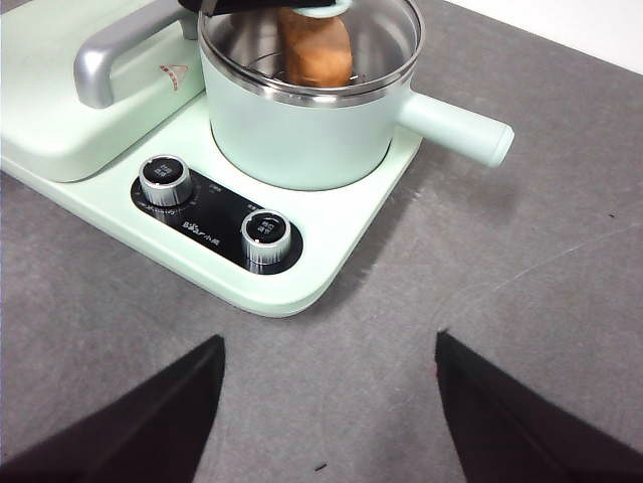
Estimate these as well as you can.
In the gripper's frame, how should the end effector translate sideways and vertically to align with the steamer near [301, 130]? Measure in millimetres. 19 millimetres left and 32 millimetres up
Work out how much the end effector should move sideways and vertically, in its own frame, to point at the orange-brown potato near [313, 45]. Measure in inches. 0.4 inches left and 3.3 inches up
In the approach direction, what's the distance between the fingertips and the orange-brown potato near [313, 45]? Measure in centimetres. 24.2 centimetres
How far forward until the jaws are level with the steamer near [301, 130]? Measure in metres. 0.200 metres
